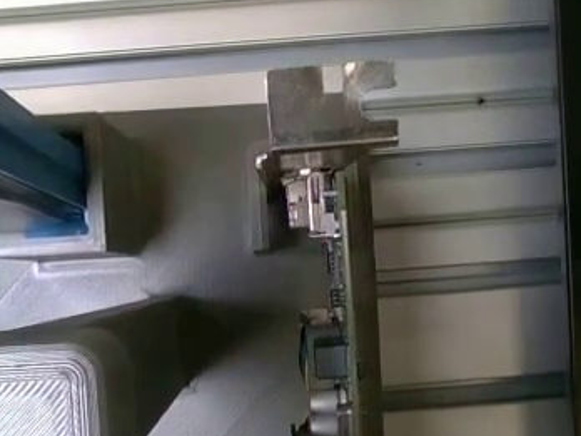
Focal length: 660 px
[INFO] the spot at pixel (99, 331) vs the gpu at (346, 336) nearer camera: The spot at pixel (99, 331).
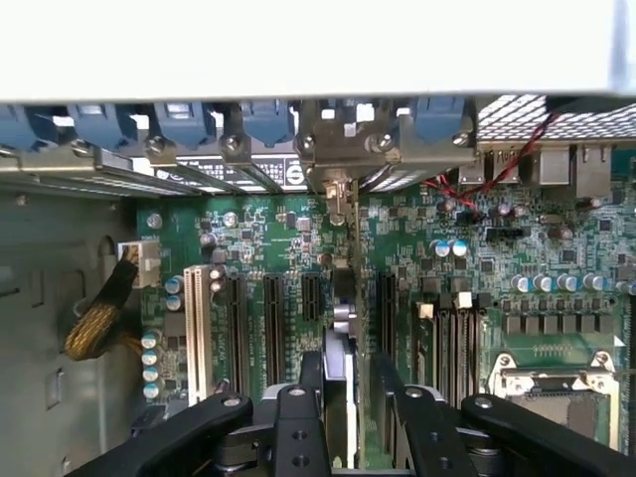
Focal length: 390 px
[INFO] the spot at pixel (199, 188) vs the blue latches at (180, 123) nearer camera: The blue latches at (180, 123).
